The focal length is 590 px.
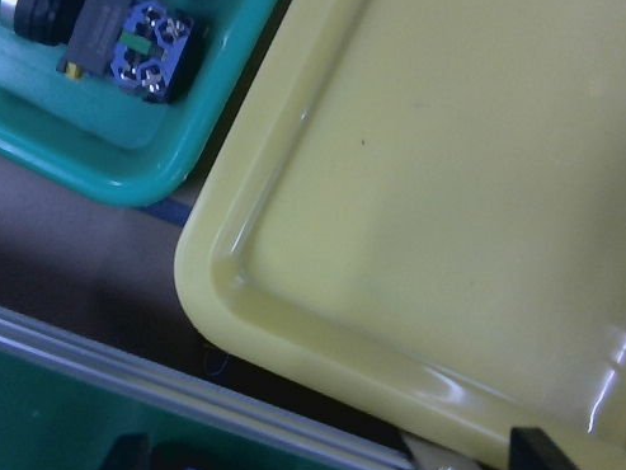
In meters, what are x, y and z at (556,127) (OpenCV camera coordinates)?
(0.106, -0.047, 0.261)

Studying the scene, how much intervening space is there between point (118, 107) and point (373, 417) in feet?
0.55

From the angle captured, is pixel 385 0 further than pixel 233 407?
Yes

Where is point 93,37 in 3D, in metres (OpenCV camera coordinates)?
(-0.080, -0.072, 0.209)

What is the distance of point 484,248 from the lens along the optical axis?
265 mm

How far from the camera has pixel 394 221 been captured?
25.9cm

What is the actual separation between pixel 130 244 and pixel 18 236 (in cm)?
4.7

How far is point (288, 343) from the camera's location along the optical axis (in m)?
0.23

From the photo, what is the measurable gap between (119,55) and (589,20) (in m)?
0.20

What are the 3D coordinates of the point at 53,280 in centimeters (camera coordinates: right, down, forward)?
(-11.1, 1.9, 24.8)

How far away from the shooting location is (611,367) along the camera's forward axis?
0.923 feet

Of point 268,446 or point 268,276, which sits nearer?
point 268,446

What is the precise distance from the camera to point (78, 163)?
22.0 cm

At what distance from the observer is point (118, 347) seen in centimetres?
25.4

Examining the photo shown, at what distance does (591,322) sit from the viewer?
277 mm

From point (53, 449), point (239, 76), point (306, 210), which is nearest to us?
point (53, 449)

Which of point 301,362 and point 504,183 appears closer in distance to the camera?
point 301,362

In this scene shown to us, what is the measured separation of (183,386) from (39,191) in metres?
0.11

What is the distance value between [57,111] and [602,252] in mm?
246

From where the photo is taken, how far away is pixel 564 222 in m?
0.27

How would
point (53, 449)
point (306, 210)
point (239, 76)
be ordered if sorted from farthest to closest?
point (306, 210) > point (239, 76) > point (53, 449)

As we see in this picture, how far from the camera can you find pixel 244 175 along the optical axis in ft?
0.73

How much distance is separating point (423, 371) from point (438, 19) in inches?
5.96
